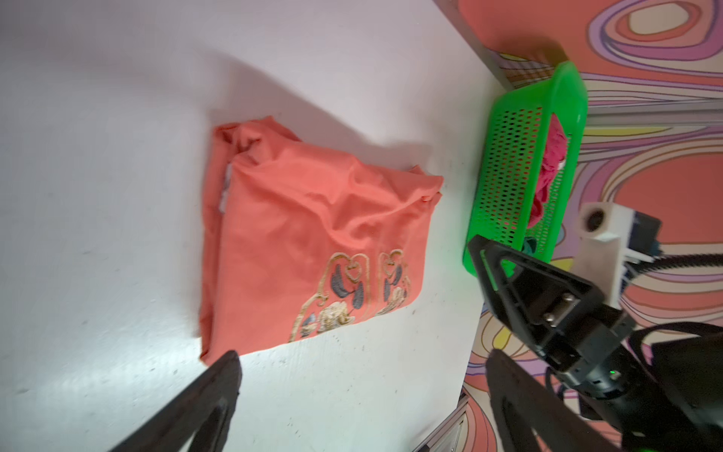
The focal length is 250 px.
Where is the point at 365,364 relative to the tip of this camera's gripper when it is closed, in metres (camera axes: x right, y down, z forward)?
(0.004, 0.133, 0.258)

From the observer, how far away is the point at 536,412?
67 millimetres

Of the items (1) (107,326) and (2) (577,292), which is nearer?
(1) (107,326)

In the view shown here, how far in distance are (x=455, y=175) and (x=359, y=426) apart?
0.383 metres

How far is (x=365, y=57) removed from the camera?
9.49 inches

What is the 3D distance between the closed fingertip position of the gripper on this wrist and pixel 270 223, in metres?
0.125

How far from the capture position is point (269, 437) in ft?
0.866

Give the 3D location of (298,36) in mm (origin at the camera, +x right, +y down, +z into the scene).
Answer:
(-50, -135, 196)

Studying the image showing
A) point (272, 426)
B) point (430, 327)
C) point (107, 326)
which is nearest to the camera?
point (107, 326)

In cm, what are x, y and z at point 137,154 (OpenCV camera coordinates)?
(-13.3, -3.7, 14.9)

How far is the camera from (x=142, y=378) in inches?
6.95

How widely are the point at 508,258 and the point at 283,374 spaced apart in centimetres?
24.4

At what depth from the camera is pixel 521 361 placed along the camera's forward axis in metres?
0.626

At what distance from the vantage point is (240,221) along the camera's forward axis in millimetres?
170

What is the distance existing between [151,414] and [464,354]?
61.5 cm

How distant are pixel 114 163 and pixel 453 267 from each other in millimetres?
462

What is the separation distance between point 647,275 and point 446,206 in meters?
0.438

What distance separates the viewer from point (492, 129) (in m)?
0.426

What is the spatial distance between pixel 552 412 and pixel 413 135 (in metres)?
0.290

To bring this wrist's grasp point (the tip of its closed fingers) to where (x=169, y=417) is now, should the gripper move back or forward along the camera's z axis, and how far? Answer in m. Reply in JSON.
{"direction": "back", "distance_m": 0.029}

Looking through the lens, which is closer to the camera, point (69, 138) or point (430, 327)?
point (69, 138)

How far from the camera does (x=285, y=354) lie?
0.257m

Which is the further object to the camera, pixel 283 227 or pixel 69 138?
pixel 283 227

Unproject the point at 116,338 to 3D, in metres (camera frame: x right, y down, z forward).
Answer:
(-0.158, 0.069, 0.162)

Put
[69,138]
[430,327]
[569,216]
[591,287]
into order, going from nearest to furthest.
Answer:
1. [69,138]
2. [591,287]
3. [430,327]
4. [569,216]

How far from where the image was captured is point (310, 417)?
300 millimetres

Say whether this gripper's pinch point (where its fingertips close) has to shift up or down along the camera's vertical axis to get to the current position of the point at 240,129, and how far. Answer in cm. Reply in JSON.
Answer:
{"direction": "up", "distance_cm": 10.4}
